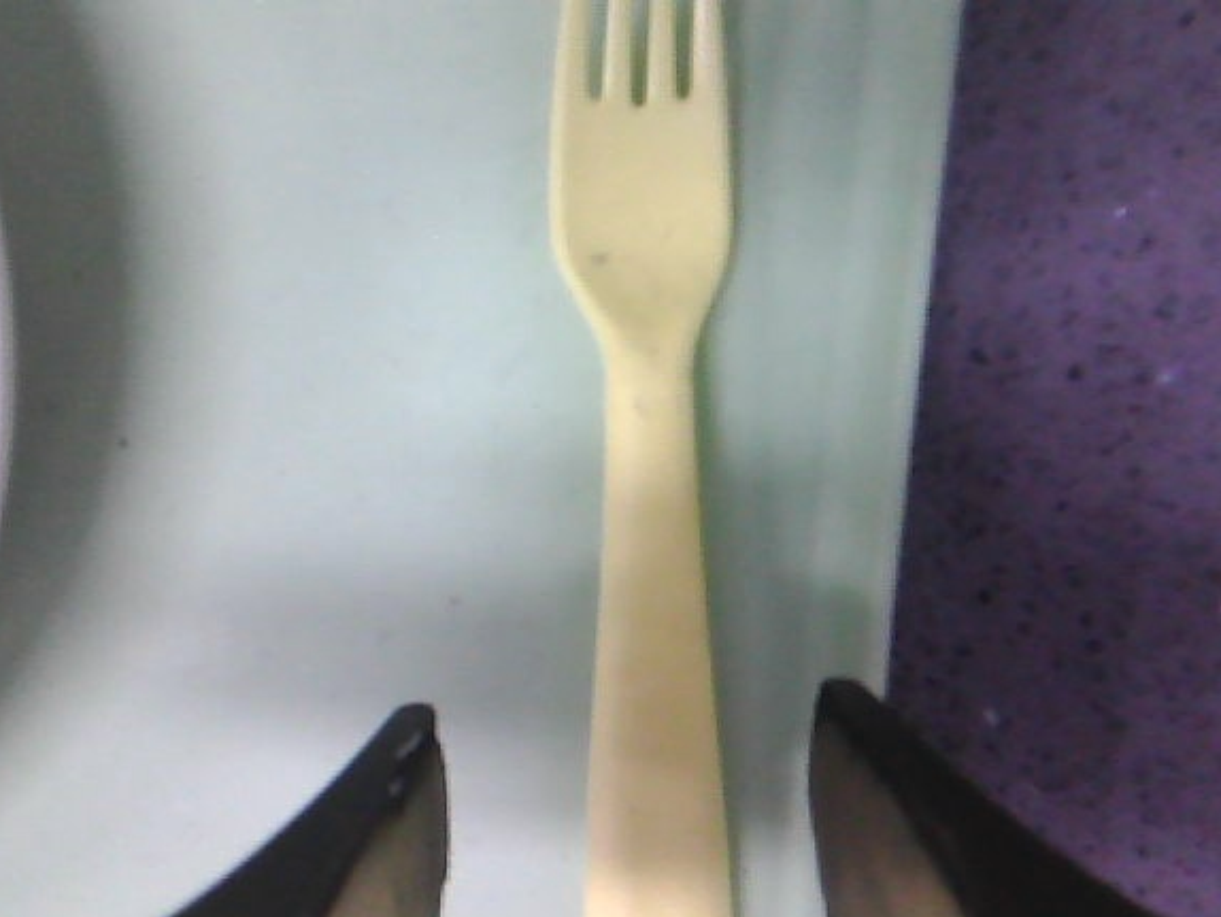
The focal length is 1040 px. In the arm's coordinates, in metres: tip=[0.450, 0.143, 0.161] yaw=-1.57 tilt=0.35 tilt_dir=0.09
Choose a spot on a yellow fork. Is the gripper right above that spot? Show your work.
Yellow fork: at (641, 211)
Spot straight below the gripper: (652, 699)
Gap right in the image ≈ 0.001 m
Gap up in the image ≈ 0.070 m
Image right, in the arm's axes = (cos(yaw), sin(yaw)) = (cos(-1.57), sin(-1.57)) = (0.001, -1.000)
Image up, in the arm's axes = (-sin(yaw), cos(yaw)) = (1.000, 0.001)
Move = gap right · image right + gap up · image up = 0.001 · (0.001, -1.000) + 0.070 · (1.000, 0.001) = (0.070, -0.001) m
Goal = tip + move = (0.450, 0.143) + (0.070, -0.001) = (0.520, 0.142) m
Distance to move = √(0.070² + (-0.001)²) = 0.070 m
Lined up (within 0.02 m)? 0.070 ≥ 0.02, so no
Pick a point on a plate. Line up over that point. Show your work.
Plate: at (300, 511)
Spot straight below the gripper: (652, 699)
Gap right in the image ≈ -0.051 m
Gap up in the image ≈ 0.029 m
Image right, in the arm's axes = (cos(yaw), sin(yaw)) = (cos(-1.57), sin(-1.57)) = (0.001, -1.000)
Image up, in the arm's axes = (-sin(yaw), cos(yaw)) = (1.000, 0.001)
Move = gap right · image right + gap up · image up = -0.051 · (0.001, -1.000) + 0.029 · (1.000, 0.001) = (0.029, 0.051) m
Goal = tip + move = (0.450, 0.143) + (0.029, 0.051) = (0.479, 0.194) m
Distance to move = √(0.029² + 0.051²) = 0.059 m
Lined up before the move (within 0.02 m)? 0.059 ≥ 0.02, so no
